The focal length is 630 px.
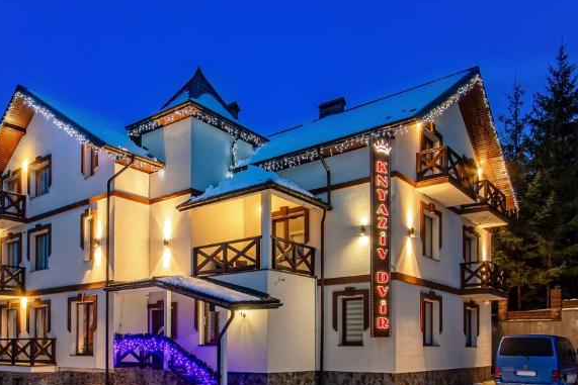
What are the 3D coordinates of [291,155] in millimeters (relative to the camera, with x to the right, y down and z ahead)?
(41, -1255, 21161)

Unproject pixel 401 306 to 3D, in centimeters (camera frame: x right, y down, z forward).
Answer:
(330, 339, 1914)

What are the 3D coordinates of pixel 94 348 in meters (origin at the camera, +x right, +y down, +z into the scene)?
(-6.61, 5.30, 21.06)

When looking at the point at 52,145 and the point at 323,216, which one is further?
the point at 52,145

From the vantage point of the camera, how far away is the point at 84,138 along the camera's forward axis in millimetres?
21328

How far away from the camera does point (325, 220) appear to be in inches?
792

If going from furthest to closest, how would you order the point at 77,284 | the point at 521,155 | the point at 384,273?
the point at 521,155 → the point at 77,284 → the point at 384,273

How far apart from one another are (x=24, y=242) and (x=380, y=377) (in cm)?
1544

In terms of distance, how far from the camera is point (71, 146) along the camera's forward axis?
76.2ft

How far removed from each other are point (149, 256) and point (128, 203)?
6.77 feet

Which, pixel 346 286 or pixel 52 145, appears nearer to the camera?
pixel 346 286

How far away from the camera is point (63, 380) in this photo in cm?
2204

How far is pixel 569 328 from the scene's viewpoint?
25.3m

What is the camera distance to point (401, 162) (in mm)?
20008

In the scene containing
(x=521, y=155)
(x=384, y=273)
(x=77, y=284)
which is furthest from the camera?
(x=521, y=155)

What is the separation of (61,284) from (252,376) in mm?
9127

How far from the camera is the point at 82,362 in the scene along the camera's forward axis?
70.4 feet

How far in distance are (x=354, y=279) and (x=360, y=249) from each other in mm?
925

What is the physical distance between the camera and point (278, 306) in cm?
1736

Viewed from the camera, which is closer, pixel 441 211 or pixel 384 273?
pixel 384 273

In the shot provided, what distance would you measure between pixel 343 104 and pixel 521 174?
12.0m

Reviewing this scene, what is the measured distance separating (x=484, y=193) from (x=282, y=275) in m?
9.43

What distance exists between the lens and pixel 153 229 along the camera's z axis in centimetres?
2227
